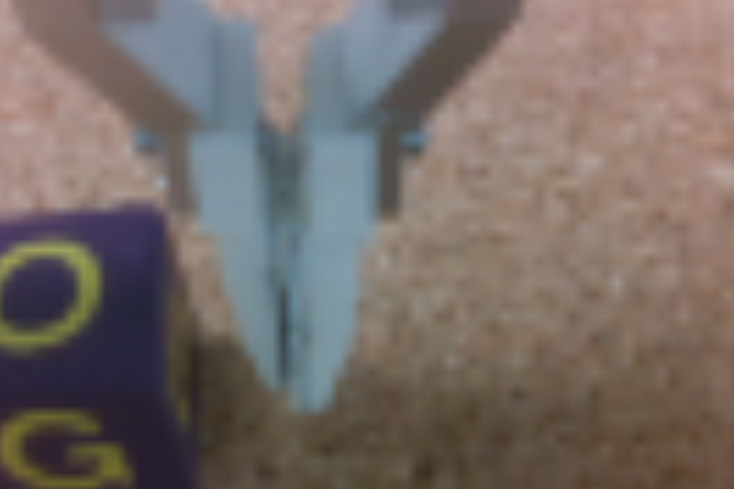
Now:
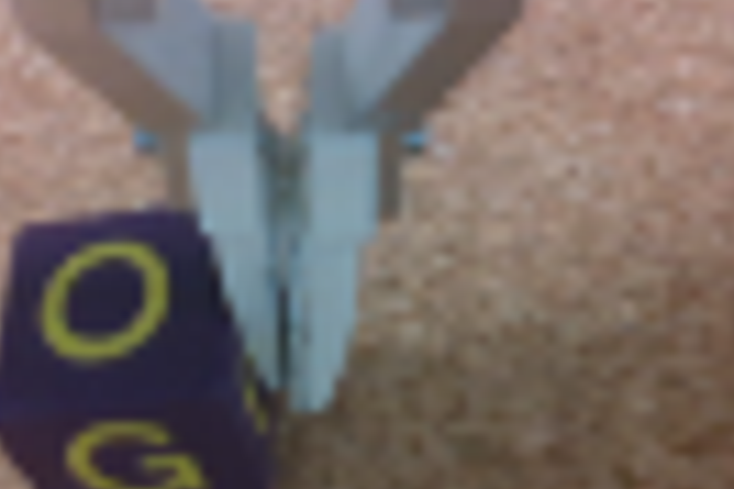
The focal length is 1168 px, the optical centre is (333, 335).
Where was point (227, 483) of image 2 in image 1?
moved
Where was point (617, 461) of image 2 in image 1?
[258, 448]
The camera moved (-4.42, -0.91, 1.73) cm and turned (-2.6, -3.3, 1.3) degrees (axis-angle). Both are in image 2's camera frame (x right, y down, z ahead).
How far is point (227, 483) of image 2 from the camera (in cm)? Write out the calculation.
Same point in image 1: it moved, so can't triangulate
Depth ≈ 16.8 cm
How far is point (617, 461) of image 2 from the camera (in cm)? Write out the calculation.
Same point in image 1: (258, 448)
Lens distortion: small
Without the rotation = (258, 448) rotated by (2.6, 3.3, -1.3) degrees = (327, 395)
Parallax in x = 327 − 617 = -290 px
Pixels from centre = 327 − 333 = -6 px
Depth = (focal length × move right − pixels from centre × move ahead) ÷ parallax = (1168 × (-4.42) − (-6) × 1.73) ÷ (-290) = (-5162.56 − (-10.38)) ÷ (-290) = -5152.18 ÷ (-290) = 17.8 cm
